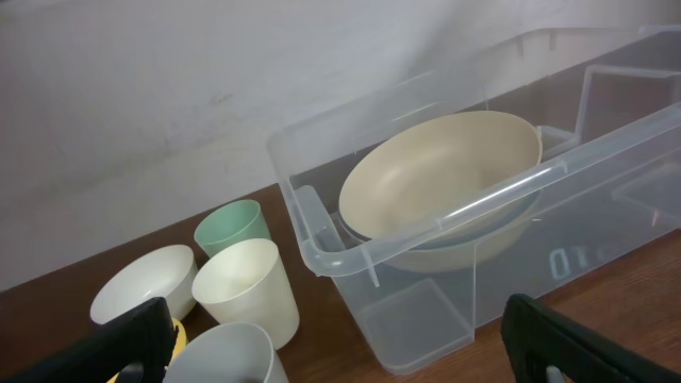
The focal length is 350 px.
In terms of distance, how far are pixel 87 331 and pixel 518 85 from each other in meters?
0.638

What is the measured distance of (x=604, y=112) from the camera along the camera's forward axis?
0.399 meters

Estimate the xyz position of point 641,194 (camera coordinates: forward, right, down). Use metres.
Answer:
(0.252, 0.220, 0.001)

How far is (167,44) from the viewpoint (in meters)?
0.506

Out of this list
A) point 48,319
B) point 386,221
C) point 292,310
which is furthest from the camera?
point 48,319

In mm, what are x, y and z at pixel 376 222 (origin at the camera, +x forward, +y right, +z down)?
(378, 37, 33)

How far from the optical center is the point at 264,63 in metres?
0.547

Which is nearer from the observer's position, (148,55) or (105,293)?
(105,293)

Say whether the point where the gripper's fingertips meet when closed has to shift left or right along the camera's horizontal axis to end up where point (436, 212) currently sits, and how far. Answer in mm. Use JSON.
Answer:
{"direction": "right", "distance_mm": 52}

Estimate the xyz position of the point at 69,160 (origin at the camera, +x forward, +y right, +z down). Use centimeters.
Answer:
(53.6, -42.7, -5.1)

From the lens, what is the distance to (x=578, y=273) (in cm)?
28.2

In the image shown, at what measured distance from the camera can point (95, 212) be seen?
57.6 cm

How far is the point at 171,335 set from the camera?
96mm

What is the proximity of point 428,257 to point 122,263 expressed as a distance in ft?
1.748

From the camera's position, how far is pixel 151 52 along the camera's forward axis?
50.6cm

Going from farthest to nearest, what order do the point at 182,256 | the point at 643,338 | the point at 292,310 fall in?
1. the point at 182,256
2. the point at 292,310
3. the point at 643,338

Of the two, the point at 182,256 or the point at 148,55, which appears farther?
the point at 148,55

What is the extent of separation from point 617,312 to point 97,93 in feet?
2.188

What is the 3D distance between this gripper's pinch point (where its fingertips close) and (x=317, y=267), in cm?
9.6

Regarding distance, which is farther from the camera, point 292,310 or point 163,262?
point 163,262

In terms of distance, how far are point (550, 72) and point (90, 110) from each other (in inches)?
26.11

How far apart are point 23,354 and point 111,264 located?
0.159 meters

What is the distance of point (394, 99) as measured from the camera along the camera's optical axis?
0.418 metres

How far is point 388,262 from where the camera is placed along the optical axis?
198 mm

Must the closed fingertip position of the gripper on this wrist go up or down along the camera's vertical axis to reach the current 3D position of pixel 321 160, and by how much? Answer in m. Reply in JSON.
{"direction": "up", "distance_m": 0.073}

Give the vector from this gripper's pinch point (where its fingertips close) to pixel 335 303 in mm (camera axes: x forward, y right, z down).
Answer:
(244, -5, 76)

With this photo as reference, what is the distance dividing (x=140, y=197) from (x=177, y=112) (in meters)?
0.163
